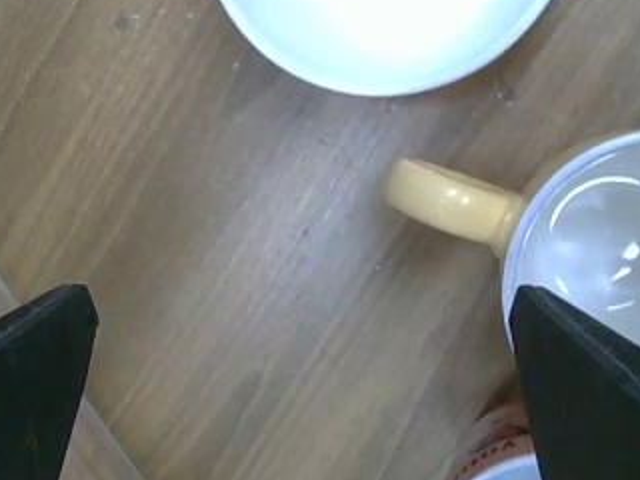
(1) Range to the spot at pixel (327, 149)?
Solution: Close to 0.30 m.
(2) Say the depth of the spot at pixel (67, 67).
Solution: 0.32 m or so.
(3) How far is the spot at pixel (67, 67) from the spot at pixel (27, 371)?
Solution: About 0.23 m apart.
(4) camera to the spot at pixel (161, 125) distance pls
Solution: Maybe 0.32 m.
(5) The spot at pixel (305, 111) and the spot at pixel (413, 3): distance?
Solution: Approximately 0.06 m.
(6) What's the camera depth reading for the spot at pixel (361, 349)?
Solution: Depth: 0.31 m.
